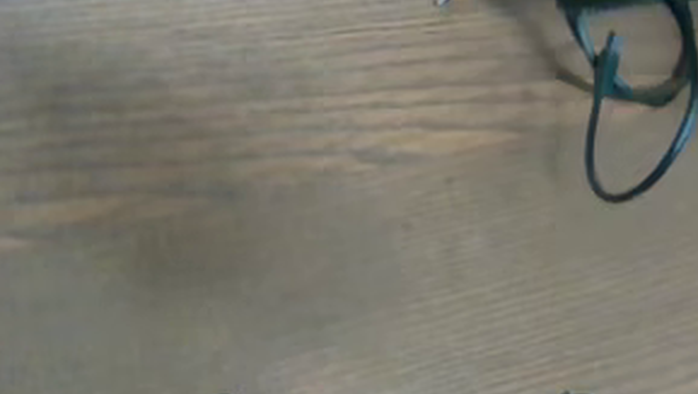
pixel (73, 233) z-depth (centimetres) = 39
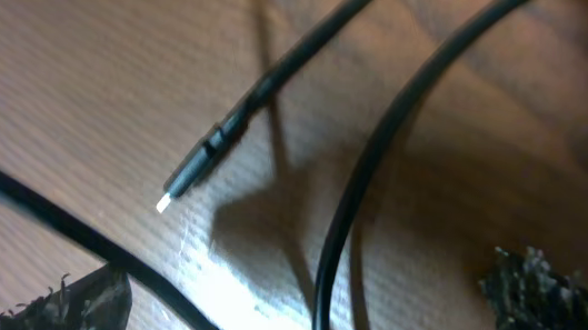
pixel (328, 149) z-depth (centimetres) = 11
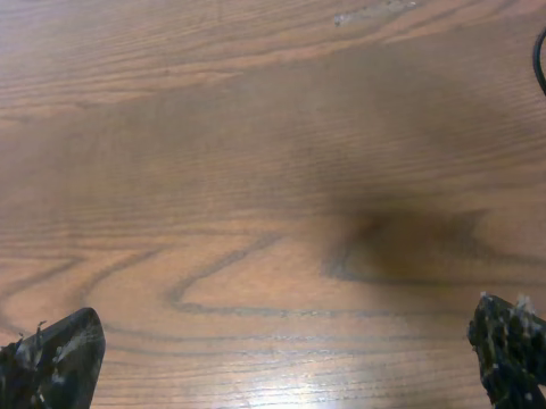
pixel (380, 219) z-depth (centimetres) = 30
